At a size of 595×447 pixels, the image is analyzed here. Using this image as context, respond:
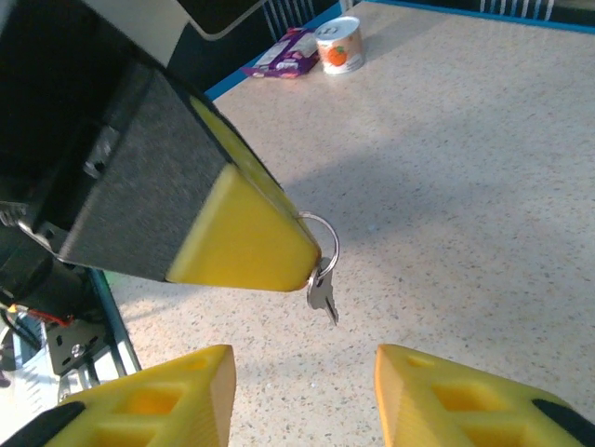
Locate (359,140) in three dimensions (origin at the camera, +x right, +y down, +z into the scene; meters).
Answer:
(0.082, -0.118, 0.495)

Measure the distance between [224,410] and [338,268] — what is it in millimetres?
302

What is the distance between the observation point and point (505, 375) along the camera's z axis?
27.6 cm

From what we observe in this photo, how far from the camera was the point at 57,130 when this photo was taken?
98 mm

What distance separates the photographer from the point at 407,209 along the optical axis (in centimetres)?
40.0

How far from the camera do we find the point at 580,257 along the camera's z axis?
0.312 m

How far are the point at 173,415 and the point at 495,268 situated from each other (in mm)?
335

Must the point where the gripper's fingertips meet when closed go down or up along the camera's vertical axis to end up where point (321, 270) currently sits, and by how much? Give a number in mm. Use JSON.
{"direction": "up", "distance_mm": 21}

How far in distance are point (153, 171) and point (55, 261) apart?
41.0 centimetres

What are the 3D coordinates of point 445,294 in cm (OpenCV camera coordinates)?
(13.3, 6.1, 32.9)

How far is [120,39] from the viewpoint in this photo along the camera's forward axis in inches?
3.93

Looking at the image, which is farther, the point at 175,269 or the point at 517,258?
the point at 517,258

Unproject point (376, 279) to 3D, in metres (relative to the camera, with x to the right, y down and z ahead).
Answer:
(0.077, 0.052, 0.359)

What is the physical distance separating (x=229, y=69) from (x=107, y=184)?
751 mm

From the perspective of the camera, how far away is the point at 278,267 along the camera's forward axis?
0.337 feet

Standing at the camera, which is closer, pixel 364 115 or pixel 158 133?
pixel 158 133

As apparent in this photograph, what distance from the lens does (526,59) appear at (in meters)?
0.495

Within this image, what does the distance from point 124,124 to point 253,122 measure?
527 millimetres

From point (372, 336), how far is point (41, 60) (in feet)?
0.998

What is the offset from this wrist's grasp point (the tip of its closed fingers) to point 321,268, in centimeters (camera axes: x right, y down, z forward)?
(0.5, -2.2, 1.8)

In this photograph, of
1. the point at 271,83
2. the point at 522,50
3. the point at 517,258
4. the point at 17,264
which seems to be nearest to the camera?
the point at 517,258

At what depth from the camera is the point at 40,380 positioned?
1.335 ft

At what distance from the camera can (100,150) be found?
0.102m

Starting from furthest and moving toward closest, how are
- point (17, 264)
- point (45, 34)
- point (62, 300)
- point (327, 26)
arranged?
point (327, 26) > point (62, 300) > point (17, 264) > point (45, 34)

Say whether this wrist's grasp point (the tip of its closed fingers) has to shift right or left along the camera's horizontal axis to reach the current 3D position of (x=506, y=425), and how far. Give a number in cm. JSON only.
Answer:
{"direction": "right", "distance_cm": 3.2}

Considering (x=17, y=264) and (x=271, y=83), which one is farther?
(x=271, y=83)

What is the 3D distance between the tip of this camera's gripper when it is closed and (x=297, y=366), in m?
0.253
